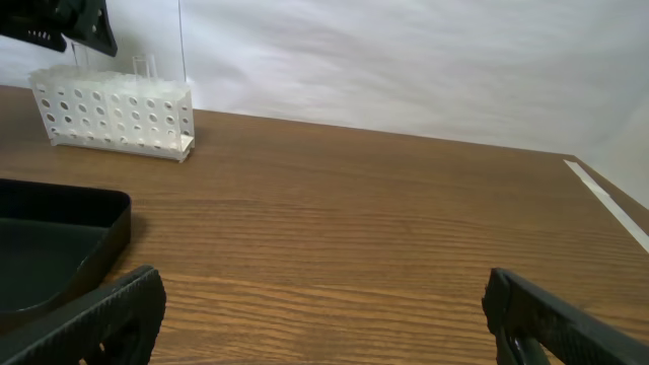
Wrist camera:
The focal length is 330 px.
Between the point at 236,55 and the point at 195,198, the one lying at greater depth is the point at 236,55.
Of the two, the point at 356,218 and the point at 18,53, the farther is the point at 18,53.
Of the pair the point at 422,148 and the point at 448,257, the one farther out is the point at 422,148.
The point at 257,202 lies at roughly 401 millimetres from the camera.
